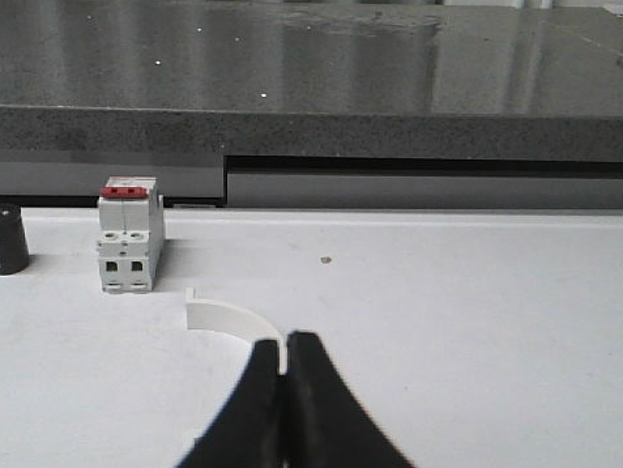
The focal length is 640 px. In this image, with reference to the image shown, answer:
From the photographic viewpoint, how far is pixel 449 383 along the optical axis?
0.396 metres

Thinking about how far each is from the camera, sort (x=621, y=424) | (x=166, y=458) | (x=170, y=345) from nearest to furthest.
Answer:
(x=166, y=458), (x=621, y=424), (x=170, y=345)

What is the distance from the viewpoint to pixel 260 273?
1.620ft

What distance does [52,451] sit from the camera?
33.3 cm

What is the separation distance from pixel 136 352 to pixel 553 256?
13.41 inches

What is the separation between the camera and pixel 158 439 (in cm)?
34.4

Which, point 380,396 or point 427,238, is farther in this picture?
point 427,238

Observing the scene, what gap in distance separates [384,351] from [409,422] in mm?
63

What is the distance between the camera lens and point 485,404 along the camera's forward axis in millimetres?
383

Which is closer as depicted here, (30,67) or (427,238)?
(427,238)

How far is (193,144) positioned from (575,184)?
350mm

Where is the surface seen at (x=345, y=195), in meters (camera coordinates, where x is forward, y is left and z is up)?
(0.599, -0.032, 0.036)

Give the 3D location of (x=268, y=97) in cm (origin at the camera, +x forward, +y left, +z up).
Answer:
(56.7, 3.8, 12.2)

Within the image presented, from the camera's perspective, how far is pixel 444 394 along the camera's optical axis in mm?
389

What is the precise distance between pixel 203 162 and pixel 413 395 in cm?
29.0

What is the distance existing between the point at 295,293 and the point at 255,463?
39.8 centimetres

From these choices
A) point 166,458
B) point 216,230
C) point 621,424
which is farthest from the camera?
point 216,230

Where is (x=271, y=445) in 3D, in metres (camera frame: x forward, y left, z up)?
(0.083, 0.005, -0.027)

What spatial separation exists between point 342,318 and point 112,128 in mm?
248

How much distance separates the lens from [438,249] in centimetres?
54.2

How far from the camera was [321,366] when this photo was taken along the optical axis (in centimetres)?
10.1

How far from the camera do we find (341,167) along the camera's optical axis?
1.950 ft

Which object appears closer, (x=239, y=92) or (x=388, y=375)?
(x=388, y=375)
